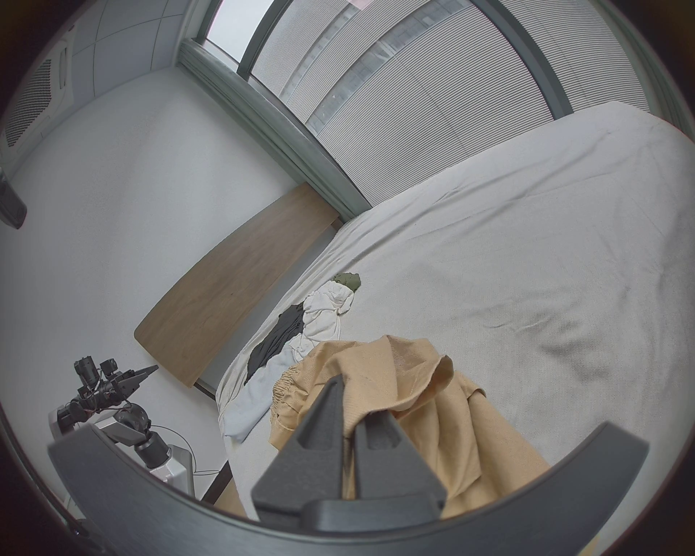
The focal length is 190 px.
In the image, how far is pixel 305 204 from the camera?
1328 millimetres

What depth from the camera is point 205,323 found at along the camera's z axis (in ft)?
2.595

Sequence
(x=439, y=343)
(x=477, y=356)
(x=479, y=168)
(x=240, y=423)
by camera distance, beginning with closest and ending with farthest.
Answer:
(x=477, y=356)
(x=439, y=343)
(x=240, y=423)
(x=479, y=168)

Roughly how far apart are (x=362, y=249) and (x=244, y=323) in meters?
0.769

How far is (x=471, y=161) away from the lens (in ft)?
2.237

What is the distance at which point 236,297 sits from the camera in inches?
36.11

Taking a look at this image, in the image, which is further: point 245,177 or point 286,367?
point 245,177

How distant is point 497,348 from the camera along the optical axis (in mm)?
173

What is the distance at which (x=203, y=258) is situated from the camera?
2.804 ft

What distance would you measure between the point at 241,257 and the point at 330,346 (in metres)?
0.907

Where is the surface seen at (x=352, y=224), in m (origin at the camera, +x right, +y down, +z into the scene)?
(0.043, -0.378, 1.280)

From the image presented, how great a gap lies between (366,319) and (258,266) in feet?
2.794

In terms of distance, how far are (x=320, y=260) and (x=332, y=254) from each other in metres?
0.117

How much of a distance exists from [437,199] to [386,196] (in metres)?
0.742

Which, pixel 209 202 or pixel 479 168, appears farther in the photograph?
pixel 209 202

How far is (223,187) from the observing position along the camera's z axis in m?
1.044

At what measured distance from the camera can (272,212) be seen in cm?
115.9

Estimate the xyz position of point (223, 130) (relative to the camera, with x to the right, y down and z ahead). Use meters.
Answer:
(-0.976, -1.175, 1.072)

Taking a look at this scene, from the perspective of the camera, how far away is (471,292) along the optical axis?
10.14 inches

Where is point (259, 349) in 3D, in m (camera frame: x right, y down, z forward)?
(-0.299, 0.244, 0.586)

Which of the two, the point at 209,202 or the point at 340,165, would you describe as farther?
the point at 340,165

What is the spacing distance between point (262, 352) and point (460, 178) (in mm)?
961

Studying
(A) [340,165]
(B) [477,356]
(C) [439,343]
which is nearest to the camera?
(B) [477,356]
